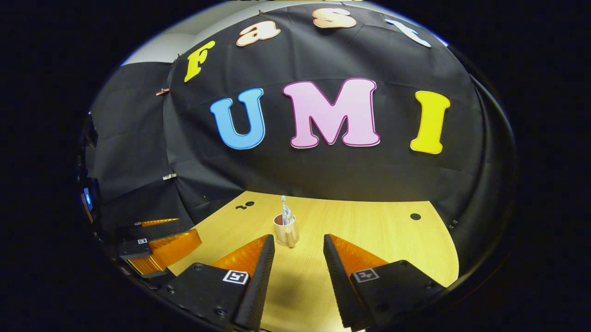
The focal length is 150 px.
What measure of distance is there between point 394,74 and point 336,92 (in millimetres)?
259

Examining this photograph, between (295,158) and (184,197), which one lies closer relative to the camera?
(295,158)

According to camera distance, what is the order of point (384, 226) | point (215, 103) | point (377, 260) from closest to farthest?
point (377, 260)
point (384, 226)
point (215, 103)

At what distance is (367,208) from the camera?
624mm

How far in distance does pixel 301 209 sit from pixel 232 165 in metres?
0.483

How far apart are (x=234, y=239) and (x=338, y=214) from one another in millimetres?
481

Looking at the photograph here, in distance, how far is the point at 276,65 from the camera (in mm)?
473

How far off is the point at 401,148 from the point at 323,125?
331 mm

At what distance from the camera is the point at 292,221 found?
0.459m

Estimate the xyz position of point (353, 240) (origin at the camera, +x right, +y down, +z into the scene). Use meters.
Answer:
(0.212, 0.298, 0.462)

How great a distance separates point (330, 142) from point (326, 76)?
0.997ft

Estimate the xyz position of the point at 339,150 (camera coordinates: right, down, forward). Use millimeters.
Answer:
(176, -88, 575)

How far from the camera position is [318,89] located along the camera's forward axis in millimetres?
483

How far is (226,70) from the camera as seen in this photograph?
508mm

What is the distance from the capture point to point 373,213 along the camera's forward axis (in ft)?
1.915

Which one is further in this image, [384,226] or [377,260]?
[384,226]

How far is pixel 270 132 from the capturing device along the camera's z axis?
63.7 cm

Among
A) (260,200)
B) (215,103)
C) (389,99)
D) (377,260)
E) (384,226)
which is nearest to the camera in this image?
(377,260)

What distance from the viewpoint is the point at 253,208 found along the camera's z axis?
0.761 meters

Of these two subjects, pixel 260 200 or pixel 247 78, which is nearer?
pixel 247 78

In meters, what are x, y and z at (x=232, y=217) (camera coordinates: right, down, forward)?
(-0.341, 0.288, 0.704)

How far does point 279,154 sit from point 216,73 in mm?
600

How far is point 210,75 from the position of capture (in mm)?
533
